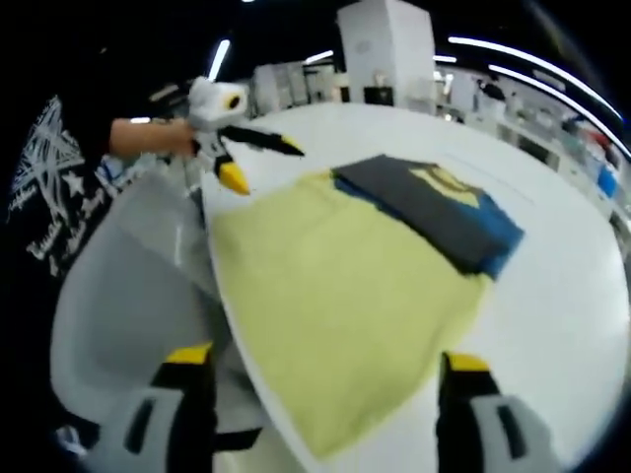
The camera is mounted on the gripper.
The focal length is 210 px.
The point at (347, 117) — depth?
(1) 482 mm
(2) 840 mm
2
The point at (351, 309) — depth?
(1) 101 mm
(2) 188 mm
2
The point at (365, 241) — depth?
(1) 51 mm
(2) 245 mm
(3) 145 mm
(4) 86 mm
2
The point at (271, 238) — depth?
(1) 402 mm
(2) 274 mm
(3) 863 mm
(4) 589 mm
2
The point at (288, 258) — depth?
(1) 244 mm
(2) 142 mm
1
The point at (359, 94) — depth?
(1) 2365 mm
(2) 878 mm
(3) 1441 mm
1
